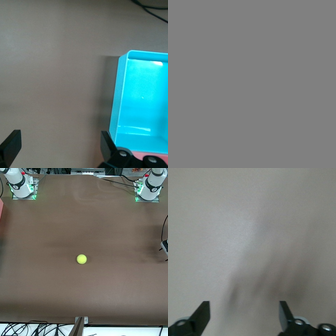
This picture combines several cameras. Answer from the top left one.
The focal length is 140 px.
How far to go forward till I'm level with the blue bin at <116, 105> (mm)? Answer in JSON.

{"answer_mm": 308}

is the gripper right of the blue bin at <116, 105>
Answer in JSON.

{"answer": false}

